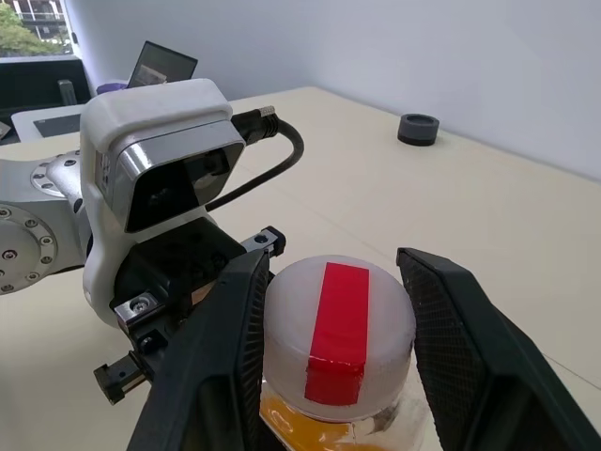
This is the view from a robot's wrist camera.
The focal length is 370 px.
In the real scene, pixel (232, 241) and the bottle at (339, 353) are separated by 0.102 m, point to point.
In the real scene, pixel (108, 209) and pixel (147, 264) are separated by 0.028 m, point to point.
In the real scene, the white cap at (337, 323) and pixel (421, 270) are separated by 0.025 m, point to point.
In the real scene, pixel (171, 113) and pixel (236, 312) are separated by 0.075 m, point to point.
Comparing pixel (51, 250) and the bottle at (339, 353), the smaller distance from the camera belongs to the bottle at (339, 353).
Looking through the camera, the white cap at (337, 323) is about 0.084 m away.
